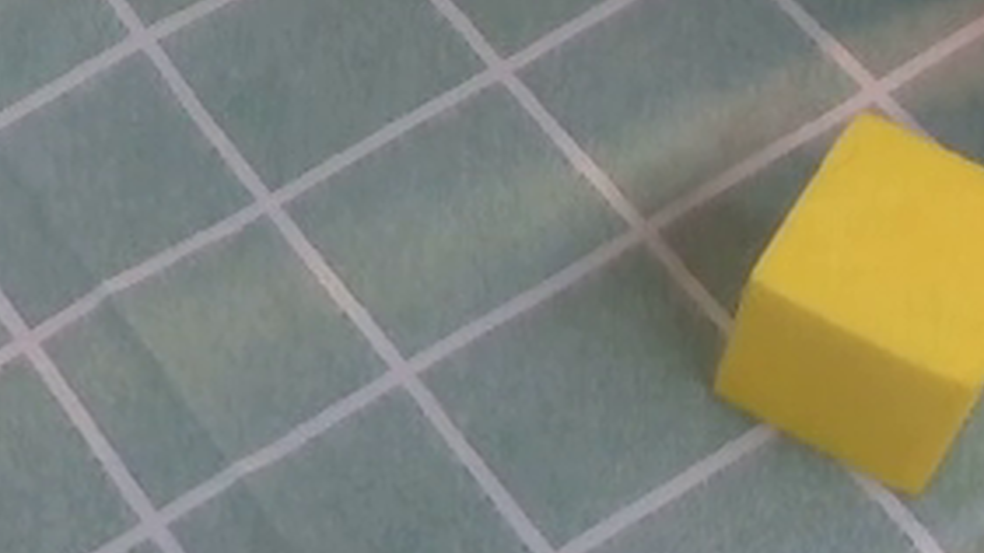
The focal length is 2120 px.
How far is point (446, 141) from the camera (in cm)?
36.0
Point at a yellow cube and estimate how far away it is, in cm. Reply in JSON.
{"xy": [891, 295], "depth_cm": 30.2}
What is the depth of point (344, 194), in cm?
35.7
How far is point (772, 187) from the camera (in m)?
0.352
